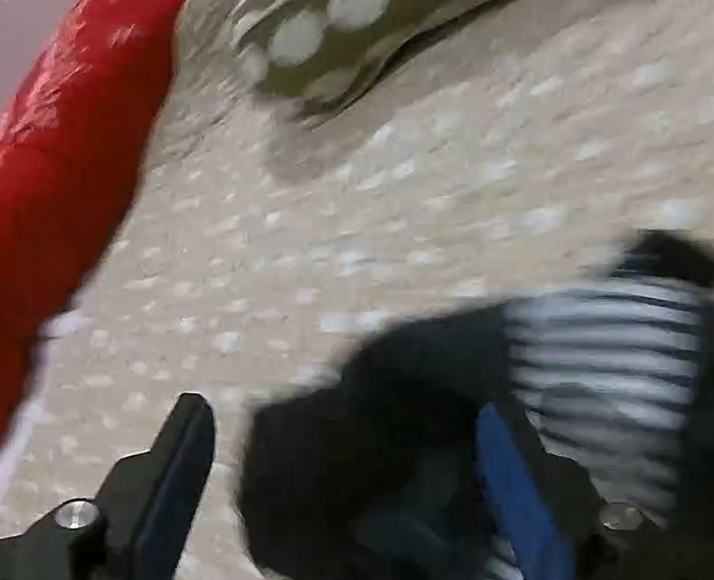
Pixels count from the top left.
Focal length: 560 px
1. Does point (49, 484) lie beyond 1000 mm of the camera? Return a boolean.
False
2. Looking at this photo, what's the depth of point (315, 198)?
367 mm
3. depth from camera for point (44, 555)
66 mm
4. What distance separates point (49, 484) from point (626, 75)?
489 mm
